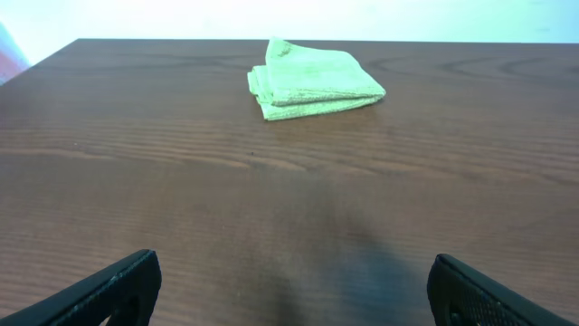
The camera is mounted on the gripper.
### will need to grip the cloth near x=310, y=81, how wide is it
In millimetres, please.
152mm

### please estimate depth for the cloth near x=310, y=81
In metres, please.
0.377m

